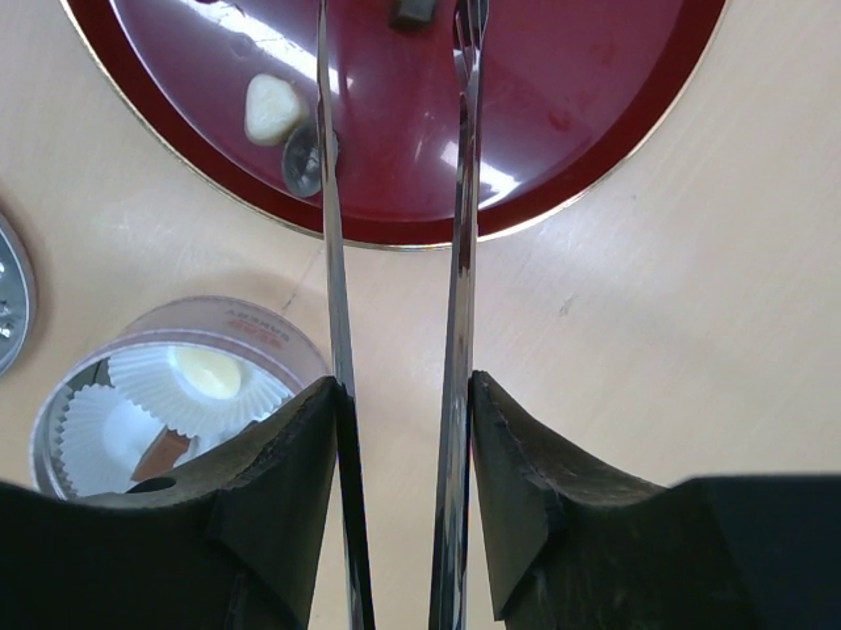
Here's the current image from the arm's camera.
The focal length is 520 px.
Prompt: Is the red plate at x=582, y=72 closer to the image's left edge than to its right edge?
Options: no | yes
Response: no

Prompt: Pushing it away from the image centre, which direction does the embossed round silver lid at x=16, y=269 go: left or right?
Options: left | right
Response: left

